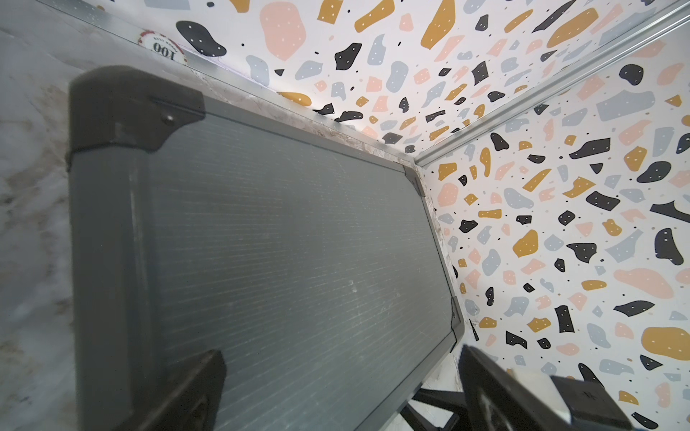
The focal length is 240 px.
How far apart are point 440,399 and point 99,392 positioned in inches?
9.27

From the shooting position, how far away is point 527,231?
545mm

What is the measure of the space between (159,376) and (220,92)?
260 mm

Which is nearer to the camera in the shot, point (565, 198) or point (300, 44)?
point (300, 44)

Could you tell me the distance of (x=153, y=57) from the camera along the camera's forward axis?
0.22 m

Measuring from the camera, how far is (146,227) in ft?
0.30

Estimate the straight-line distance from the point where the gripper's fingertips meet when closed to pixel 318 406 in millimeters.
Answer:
46

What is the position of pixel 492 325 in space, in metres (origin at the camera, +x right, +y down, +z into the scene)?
(0.372, 0.231, 0.590)

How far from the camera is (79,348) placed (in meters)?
0.07

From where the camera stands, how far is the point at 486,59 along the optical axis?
1.306ft

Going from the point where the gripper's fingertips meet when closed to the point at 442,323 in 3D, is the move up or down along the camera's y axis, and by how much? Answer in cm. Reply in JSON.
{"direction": "down", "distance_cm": 4.3}

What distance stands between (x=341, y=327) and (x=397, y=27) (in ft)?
1.12

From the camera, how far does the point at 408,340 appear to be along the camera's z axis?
0.19 meters

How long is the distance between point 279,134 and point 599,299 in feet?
2.17

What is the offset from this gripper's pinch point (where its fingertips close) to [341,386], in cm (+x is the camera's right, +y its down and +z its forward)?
(0.0, 3.4, 4.1)

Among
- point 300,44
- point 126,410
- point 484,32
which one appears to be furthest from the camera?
point 484,32

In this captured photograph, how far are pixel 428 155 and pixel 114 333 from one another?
689 millimetres

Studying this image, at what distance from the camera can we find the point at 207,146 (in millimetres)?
119

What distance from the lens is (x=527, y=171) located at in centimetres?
54.2

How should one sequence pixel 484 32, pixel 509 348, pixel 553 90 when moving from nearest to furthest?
1. pixel 484 32
2. pixel 553 90
3. pixel 509 348

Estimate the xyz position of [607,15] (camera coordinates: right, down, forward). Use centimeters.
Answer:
(41.2, -30.4, 37.4)

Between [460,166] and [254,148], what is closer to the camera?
[254,148]

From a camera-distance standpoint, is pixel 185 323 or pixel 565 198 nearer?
pixel 185 323

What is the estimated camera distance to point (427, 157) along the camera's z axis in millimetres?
658

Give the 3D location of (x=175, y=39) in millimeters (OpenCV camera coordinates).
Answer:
(-173, -181, 252)

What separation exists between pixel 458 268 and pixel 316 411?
24.07 inches

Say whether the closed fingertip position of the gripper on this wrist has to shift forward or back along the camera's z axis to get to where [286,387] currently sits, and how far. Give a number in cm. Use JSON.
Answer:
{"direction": "forward", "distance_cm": 1.9}
